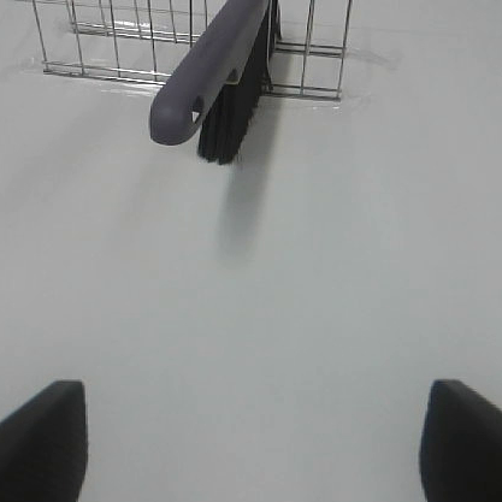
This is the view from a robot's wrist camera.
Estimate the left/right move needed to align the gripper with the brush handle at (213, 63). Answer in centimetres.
2 centimetres to the left

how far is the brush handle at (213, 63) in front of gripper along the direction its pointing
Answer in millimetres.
315 millimetres

